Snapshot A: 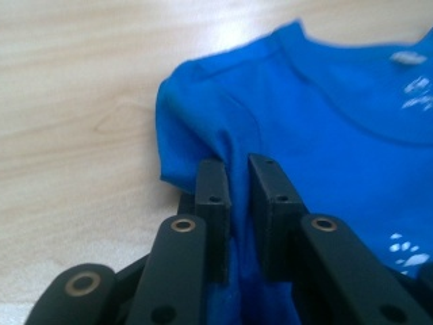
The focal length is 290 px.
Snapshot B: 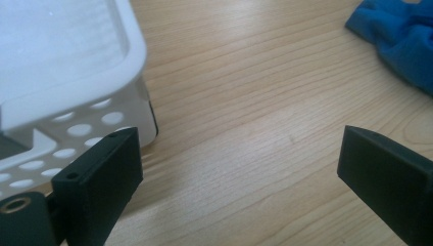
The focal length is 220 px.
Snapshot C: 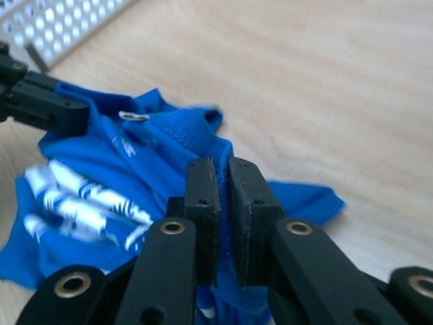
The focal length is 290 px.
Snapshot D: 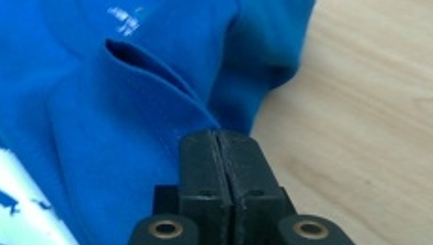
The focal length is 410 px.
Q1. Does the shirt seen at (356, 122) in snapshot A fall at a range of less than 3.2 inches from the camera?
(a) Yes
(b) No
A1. (b) No

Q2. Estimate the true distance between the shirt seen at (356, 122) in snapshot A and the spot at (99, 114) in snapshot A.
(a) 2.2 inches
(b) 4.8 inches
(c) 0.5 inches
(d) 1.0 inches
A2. (b) 4.8 inches

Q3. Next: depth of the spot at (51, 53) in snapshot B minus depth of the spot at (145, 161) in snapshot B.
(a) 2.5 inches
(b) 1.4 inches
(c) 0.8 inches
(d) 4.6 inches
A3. (b) 1.4 inches

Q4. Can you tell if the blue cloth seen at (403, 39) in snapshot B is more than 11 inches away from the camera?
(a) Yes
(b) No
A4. (b) No

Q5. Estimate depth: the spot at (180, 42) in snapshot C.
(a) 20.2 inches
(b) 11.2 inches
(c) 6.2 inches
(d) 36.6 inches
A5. (b) 11.2 inches

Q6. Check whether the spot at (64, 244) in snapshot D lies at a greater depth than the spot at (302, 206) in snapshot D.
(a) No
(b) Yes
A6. (a) No

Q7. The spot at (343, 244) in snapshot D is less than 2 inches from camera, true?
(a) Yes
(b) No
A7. (b) No

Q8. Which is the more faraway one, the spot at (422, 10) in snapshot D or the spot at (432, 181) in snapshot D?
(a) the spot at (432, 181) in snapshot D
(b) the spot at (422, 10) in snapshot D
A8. (b) the spot at (422, 10) in snapshot D

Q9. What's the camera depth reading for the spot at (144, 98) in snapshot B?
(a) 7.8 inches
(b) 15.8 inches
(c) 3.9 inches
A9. (c) 3.9 inches

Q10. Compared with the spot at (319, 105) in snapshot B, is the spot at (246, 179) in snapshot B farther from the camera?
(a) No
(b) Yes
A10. (a) No

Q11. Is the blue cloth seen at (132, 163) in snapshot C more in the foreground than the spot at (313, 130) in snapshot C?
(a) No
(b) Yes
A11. (b) Yes

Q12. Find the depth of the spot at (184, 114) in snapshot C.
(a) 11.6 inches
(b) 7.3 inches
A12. (b) 7.3 inches

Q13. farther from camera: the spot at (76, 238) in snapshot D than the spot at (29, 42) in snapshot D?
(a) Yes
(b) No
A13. (b) No

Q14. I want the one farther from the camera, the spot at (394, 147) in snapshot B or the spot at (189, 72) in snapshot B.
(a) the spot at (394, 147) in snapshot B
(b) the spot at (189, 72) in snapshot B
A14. (b) the spot at (189, 72) in snapshot B

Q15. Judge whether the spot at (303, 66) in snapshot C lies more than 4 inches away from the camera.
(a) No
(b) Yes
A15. (b) Yes

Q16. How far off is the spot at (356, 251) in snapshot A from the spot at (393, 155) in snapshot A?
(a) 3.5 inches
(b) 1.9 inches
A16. (a) 3.5 inches

